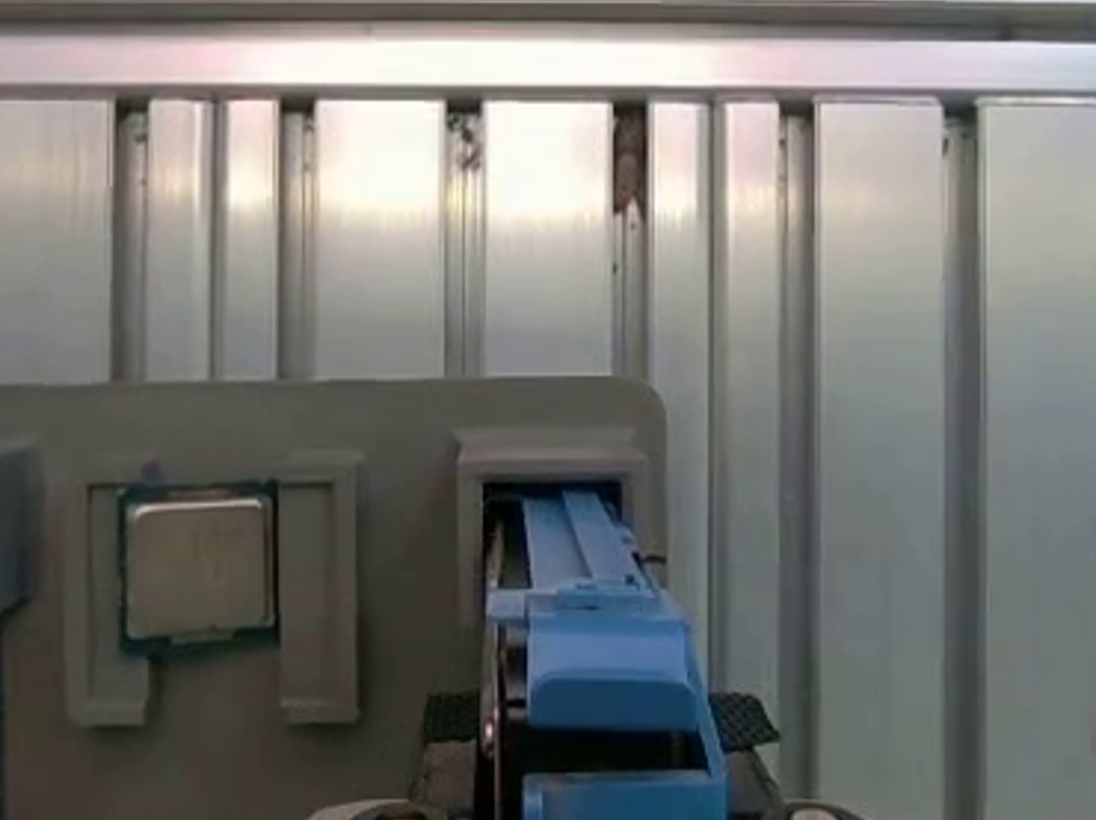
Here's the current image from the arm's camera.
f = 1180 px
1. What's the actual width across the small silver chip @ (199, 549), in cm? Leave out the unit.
3.2
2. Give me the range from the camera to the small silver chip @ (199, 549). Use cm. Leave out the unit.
26.2
